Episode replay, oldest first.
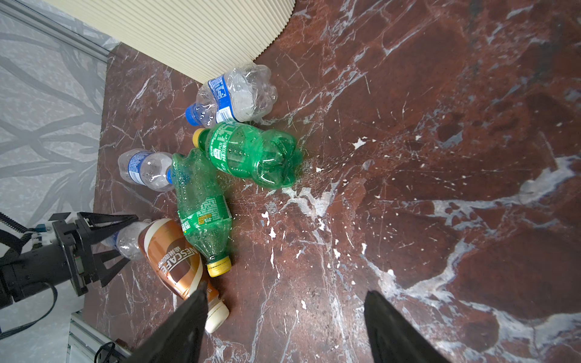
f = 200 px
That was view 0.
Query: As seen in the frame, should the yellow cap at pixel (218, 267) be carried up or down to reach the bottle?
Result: up
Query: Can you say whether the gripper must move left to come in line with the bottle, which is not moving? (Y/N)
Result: Y.
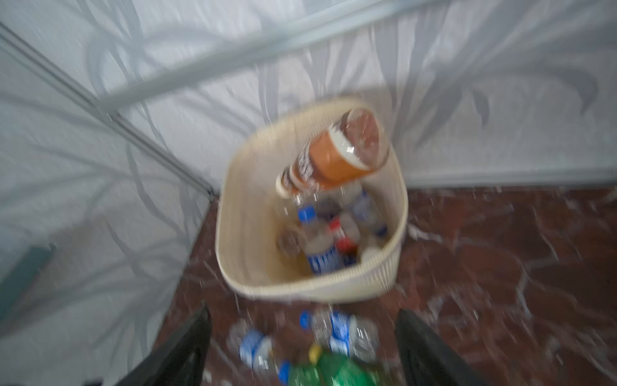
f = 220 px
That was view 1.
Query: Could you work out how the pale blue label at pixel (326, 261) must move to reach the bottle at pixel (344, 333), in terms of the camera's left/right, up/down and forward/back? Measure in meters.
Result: 0.036 right; 0.132 down; 0.028 forward
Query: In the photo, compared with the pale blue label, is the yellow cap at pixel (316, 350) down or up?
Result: down
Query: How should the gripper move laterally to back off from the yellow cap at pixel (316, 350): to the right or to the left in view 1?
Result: left
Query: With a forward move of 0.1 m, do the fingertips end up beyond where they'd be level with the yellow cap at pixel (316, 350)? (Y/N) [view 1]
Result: N.
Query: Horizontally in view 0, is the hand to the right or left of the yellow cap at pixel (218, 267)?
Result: right
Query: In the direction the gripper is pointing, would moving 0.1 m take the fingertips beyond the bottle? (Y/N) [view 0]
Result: N.
